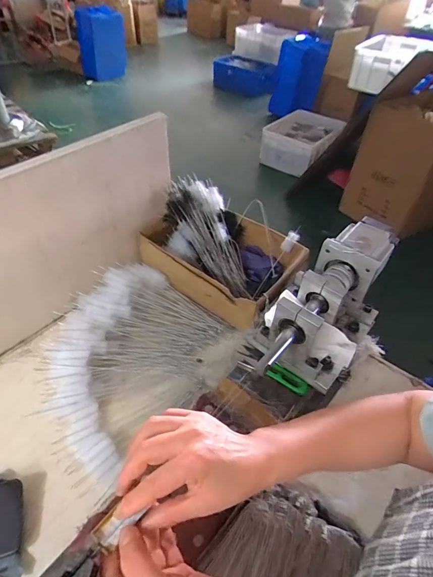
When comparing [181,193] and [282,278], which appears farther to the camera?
[181,193]

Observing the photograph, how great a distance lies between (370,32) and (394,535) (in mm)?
2575

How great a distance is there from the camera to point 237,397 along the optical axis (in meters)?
0.504

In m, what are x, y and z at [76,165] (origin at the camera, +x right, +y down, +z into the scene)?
(-0.207, -0.183, 0.531)

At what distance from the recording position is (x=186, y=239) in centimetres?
70.0

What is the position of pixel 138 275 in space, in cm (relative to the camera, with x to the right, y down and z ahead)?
(-14.5, -2.4, 66.4)

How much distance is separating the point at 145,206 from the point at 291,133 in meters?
2.348

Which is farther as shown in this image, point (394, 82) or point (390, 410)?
point (394, 82)

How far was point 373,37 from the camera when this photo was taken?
6.976 feet

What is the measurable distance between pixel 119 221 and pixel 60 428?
0.356m

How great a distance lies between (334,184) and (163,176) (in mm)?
1924

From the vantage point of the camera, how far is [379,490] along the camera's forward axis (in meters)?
0.465

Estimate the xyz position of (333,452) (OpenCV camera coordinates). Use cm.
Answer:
(11.7, 16.5, 35.8)

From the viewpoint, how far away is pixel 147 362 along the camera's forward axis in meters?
0.572

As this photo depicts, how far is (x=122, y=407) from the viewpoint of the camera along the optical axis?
0.534 meters

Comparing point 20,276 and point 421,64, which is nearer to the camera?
point 20,276

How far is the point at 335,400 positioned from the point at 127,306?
1.222ft

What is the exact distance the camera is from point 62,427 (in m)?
0.502

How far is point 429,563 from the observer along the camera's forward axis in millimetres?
245

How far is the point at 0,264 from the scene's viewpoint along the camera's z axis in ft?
1.688

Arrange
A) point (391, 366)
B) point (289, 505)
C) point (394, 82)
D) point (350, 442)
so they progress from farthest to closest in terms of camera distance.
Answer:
point (394, 82)
point (391, 366)
point (289, 505)
point (350, 442)

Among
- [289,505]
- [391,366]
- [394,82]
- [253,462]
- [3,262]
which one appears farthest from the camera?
[394,82]

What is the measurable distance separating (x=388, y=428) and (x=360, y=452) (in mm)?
39
